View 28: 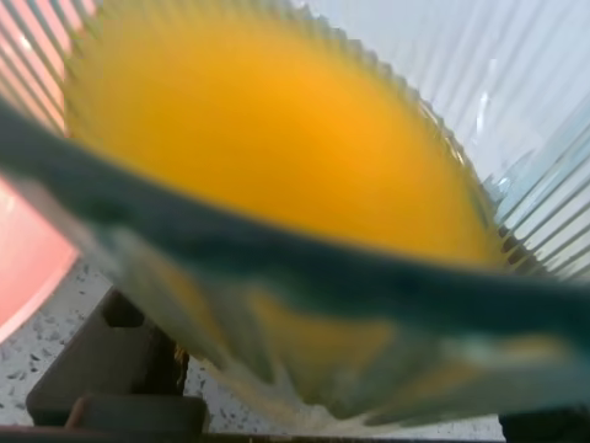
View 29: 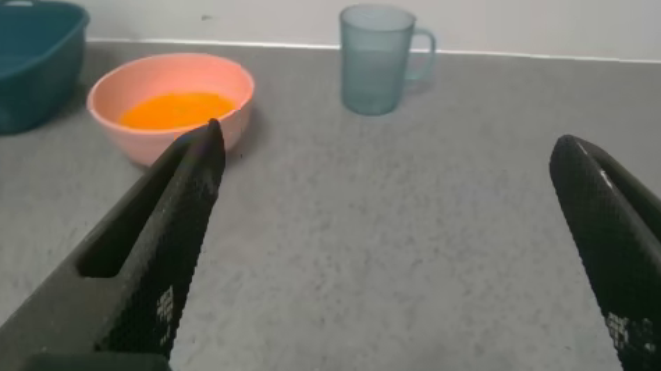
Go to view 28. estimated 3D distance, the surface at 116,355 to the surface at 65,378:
0.9 cm
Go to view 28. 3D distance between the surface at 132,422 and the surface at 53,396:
1.5 cm
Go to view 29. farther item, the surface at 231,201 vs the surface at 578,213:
the surface at 231,201
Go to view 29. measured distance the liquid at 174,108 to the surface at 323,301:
26.8 cm
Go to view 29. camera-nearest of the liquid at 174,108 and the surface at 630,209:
the surface at 630,209
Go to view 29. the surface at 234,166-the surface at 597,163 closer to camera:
the surface at 597,163
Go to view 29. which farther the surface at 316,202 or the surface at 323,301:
the surface at 316,202
